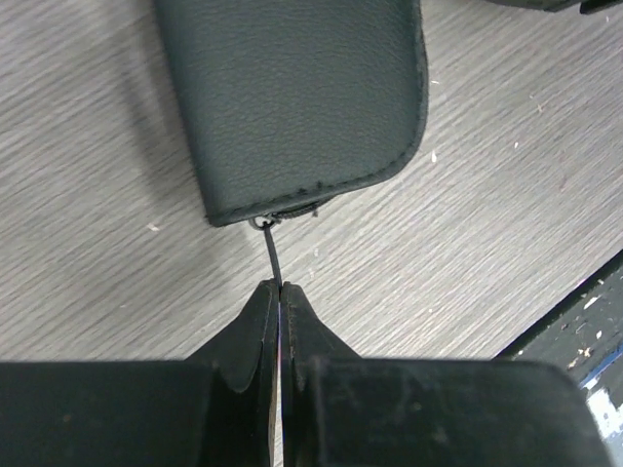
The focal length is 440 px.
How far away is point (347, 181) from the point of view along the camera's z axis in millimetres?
167

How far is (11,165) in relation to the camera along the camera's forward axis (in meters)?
0.140

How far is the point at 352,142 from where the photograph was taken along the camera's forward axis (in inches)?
6.48

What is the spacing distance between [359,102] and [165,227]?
0.086 m

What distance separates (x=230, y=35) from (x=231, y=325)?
0.314ft

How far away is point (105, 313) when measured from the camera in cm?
16.4

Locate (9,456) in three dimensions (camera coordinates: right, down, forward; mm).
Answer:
(-21, 15, 29)

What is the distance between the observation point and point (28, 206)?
0.145 m

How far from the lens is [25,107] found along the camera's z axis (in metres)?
0.137

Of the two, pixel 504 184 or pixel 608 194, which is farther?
pixel 608 194

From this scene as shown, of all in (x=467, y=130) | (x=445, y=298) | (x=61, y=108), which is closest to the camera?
(x=61, y=108)

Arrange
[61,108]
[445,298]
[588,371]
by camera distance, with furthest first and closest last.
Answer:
[588,371] → [445,298] → [61,108]

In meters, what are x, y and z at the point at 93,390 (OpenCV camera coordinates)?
(-0.016, 0.012, 0.032)

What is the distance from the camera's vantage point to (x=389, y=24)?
16.3cm

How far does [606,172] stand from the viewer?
0.258 m

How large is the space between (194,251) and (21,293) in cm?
6.3

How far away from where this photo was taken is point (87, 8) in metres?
0.137

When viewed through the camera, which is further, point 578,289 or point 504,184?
point 578,289

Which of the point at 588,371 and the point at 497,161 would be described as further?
the point at 588,371

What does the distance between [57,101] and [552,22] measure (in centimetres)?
21.8

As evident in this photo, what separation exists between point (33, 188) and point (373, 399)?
151 millimetres

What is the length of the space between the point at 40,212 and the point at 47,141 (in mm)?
25

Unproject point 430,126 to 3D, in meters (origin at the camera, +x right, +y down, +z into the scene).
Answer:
(0.053, -0.048, 0.202)
